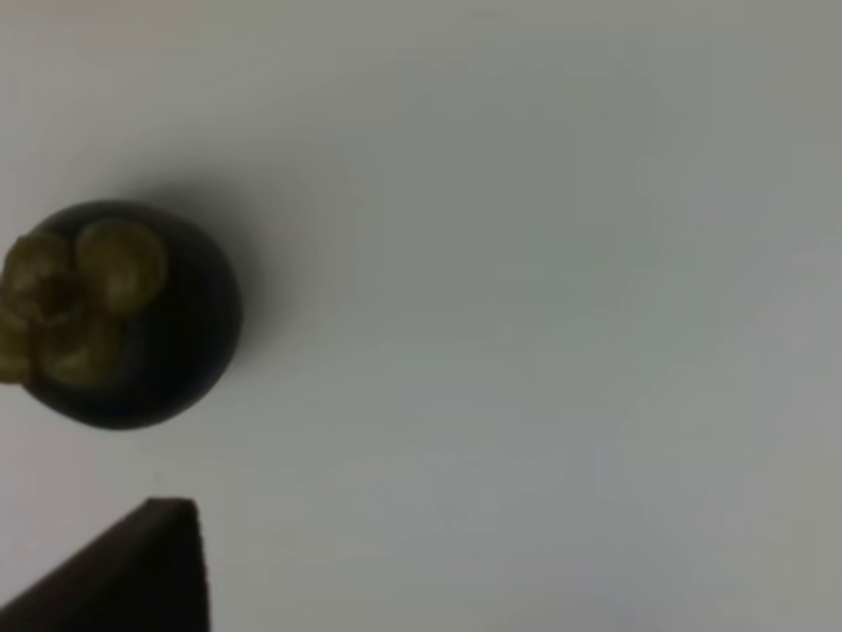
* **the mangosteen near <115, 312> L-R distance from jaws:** Left by 100mm
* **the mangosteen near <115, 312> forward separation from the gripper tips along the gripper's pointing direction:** 120mm
